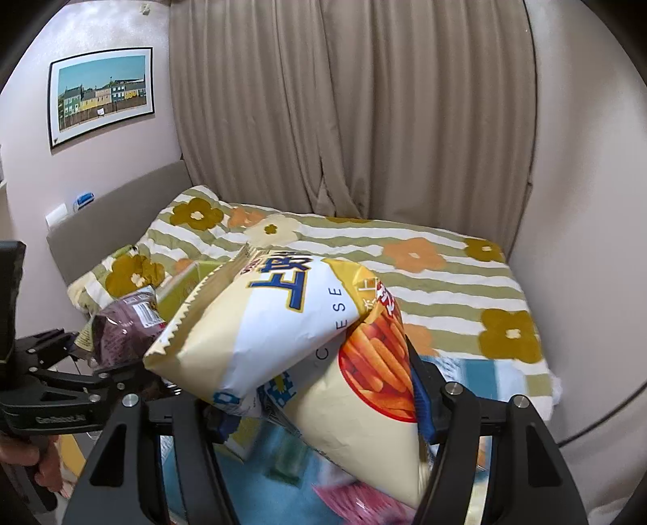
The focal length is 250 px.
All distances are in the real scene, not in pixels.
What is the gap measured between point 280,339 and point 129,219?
4.872 feet

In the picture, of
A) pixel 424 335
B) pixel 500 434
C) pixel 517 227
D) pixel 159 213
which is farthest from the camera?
pixel 159 213

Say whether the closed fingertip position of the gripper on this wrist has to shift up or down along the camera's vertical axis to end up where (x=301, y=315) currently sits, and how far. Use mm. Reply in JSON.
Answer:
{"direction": "up", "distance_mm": 25}

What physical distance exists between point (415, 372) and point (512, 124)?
4.745ft

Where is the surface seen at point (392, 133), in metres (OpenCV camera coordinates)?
(0.347, -0.737, 1.104)

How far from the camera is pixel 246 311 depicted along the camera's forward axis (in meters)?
0.068

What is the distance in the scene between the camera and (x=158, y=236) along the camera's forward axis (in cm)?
103.5

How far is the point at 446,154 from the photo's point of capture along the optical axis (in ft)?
3.587

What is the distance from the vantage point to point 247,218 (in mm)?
1330

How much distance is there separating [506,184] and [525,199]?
141 mm

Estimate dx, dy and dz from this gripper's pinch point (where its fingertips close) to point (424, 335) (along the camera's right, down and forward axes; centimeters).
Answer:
(30.0, 14.3, 56.6)

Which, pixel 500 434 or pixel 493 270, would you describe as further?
pixel 493 270

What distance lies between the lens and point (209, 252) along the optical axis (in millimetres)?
1084

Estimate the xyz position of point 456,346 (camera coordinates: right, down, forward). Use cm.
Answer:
(39.1, 20.8, 64.5)

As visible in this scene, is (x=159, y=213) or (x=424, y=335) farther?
(x=159, y=213)

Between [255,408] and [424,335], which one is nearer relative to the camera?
[255,408]

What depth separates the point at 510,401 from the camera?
6.2 centimetres

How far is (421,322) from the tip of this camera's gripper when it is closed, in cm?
69.2

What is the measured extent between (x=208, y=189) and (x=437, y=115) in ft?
4.643

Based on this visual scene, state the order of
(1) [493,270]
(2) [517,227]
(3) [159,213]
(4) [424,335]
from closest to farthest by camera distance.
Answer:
1. (4) [424,335]
2. (1) [493,270]
3. (2) [517,227]
4. (3) [159,213]

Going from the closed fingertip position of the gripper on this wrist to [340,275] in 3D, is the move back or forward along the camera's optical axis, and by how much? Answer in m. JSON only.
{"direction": "back", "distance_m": 0.037}

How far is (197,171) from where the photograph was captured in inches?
56.70

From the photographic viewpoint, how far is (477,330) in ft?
2.216

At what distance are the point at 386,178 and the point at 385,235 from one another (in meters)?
0.369

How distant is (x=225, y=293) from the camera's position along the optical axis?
75 mm

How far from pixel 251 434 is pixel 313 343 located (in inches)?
12.50

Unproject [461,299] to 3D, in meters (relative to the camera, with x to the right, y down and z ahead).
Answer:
(0.493, 0.085, 0.798)
